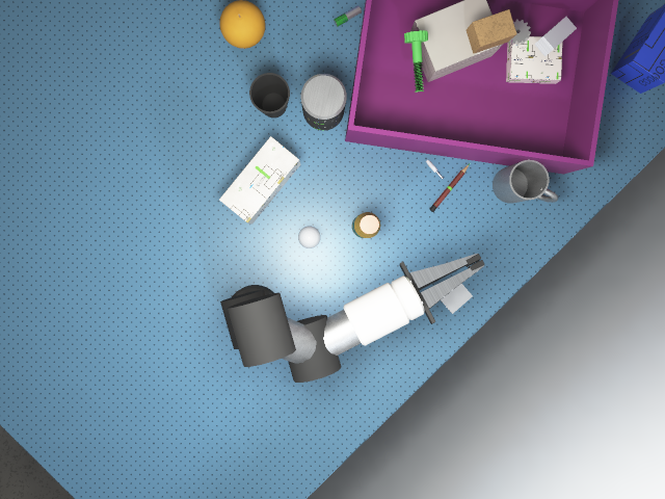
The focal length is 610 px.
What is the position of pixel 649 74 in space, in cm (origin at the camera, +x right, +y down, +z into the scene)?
(53.4, -29.5, 102.7)

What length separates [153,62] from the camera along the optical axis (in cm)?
108.5

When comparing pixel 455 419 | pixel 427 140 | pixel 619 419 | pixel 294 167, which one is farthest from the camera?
pixel 455 419

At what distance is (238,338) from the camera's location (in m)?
0.786

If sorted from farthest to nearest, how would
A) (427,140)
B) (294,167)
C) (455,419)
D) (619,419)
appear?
1. (455,419)
2. (294,167)
3. (427,140)
4. (619,419)

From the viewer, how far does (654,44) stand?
102.3 cm

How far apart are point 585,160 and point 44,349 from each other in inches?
38.73

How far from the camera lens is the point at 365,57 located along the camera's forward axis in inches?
42.88

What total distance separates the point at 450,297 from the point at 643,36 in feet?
1.828

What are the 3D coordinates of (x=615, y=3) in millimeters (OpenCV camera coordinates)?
(454, -394, 979)

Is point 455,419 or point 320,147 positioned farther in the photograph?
point 455,419

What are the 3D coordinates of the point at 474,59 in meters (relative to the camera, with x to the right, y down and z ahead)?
(0.246, -0.329, 1.057)

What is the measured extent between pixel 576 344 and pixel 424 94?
1.821 ft

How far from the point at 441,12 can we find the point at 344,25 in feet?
0.577

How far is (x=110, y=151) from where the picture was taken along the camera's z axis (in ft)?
3.566

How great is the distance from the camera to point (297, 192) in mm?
1094

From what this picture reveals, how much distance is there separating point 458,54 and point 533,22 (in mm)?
186

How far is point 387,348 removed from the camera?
3.618ft

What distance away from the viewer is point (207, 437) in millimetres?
1100

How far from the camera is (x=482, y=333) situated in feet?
5.387

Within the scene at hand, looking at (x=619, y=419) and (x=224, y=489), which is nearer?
(x=619, y=419)

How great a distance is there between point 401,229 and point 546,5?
47.5 centimetres
